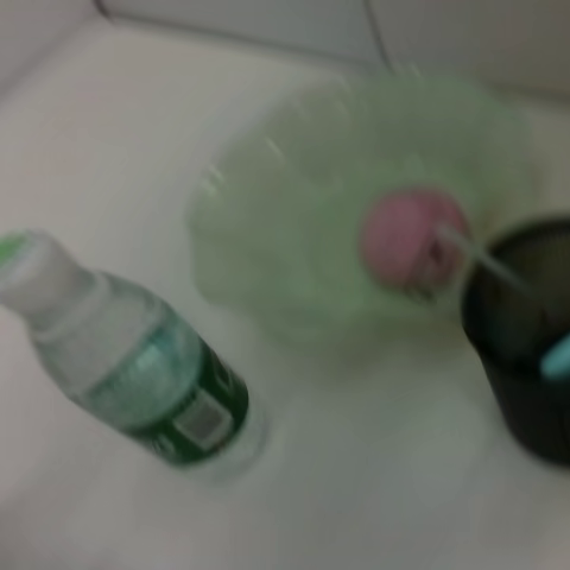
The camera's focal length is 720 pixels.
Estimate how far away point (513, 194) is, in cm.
43.5
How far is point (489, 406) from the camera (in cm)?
37.7
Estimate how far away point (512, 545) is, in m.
0.332
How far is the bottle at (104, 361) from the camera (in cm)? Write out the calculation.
True span: about 5.9 cm
Endpoints: (76, 404), (150, 292)
Span in pixels = sqrt((150 - 76)^2 + (404 - 292)^2) = 134 px
Distance = focal length * true span / span in pixels = 720 * 5.9 / 134 = 31.7 cm
